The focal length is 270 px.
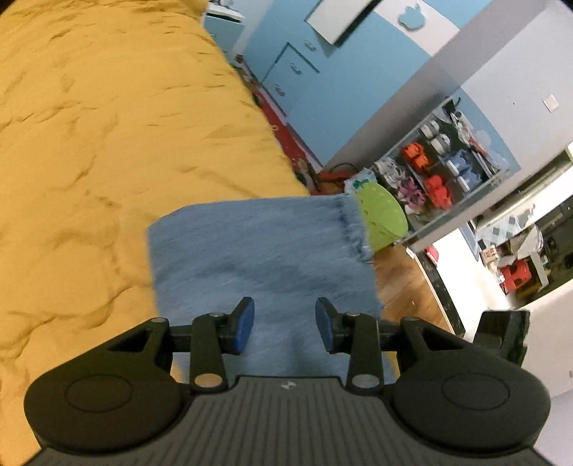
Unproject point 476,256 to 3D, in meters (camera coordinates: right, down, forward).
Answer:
(2.379, 0.210, 2.796)

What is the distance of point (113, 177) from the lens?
10.92 inches

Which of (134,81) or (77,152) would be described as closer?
(77,152)

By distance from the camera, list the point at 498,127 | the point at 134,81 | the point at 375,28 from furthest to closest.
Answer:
1. the point at 498,127
2. the point at 375,28
3. the point at 134,81

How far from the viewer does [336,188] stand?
1.571m

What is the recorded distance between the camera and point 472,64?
3.302 ft

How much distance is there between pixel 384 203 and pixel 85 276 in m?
1.326

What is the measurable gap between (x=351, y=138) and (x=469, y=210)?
85.5 centimetres

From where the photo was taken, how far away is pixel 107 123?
0.308 meters

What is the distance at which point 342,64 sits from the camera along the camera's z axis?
1.169 meters

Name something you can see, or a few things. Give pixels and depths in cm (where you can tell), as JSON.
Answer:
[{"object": "pants", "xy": [258, 251]}, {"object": "green bin", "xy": [385, 215]}, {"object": "bed", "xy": [107, 125], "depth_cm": 30.7}]

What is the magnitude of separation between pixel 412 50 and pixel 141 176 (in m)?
1.251

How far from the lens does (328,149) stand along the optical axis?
1.421 metres

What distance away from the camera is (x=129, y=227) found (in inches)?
10.20

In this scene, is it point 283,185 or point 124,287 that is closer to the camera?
point 124,287

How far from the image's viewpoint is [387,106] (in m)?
1.146

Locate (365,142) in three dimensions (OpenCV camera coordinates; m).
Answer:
(0.430, -0.558, 1.412)

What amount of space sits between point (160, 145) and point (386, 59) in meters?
1.182
